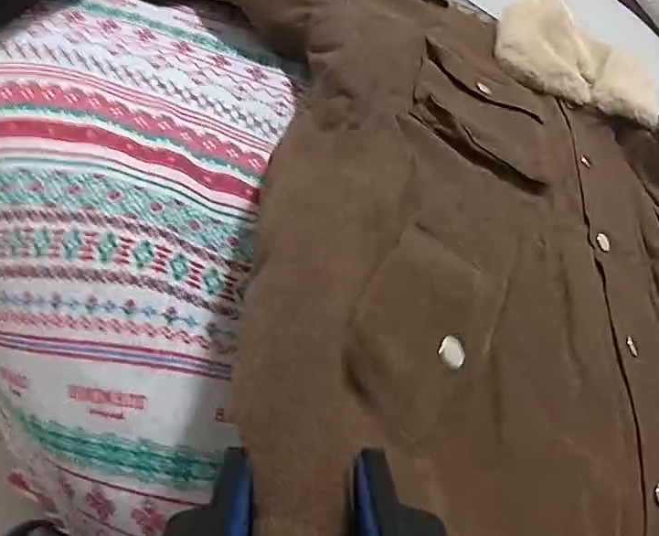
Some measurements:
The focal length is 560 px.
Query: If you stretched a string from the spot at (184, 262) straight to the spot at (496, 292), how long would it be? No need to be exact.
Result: About 15 centimeters
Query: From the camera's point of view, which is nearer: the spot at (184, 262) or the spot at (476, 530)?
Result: The spot at (476, 530)
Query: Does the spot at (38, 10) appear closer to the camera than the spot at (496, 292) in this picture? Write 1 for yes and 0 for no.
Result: 0
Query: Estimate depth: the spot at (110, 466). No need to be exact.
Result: About 21 centimeters
